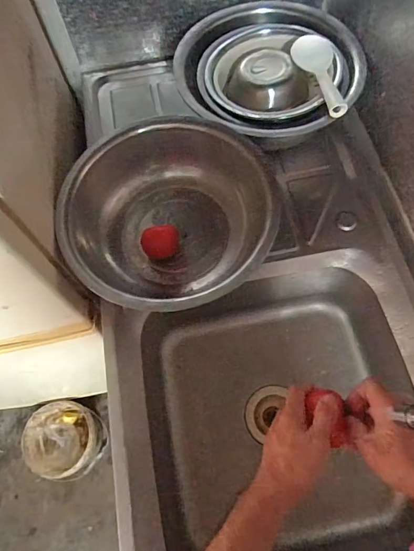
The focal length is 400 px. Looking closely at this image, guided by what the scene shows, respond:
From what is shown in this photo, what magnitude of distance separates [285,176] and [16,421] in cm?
122.5

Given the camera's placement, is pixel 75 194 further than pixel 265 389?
No

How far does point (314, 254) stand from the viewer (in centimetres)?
69.1

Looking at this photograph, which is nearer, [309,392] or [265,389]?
[309,392]

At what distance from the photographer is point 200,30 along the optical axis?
2.501 ft

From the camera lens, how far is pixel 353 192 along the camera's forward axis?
73.3 cm

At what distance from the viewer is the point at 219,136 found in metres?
0.651

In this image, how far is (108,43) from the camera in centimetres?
84.5

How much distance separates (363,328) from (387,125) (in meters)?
0.365

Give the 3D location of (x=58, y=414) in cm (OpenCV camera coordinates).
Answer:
(-47.8, 44.7, 128.4)

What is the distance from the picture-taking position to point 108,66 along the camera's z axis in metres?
0.890

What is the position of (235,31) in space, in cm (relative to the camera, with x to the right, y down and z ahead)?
(5.3, -45.2, 73.7)

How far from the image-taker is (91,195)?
0.648 metres

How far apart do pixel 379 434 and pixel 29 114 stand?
0.628 m

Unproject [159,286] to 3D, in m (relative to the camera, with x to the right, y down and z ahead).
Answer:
(-0.079, 0.018, 0.672)

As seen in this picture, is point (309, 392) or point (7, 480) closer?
point (309, 392)

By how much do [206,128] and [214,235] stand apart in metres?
0.182

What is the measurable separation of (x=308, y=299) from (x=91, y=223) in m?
0.448

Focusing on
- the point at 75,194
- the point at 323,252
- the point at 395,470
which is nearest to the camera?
the point at 395,470

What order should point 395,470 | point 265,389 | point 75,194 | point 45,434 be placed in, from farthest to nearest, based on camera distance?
point 45,434, point 265,389, point 75,194, point 395,470

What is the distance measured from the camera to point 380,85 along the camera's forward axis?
70.5 cm

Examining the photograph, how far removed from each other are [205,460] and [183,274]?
1.097 ft

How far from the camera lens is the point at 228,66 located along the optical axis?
2.453 ft
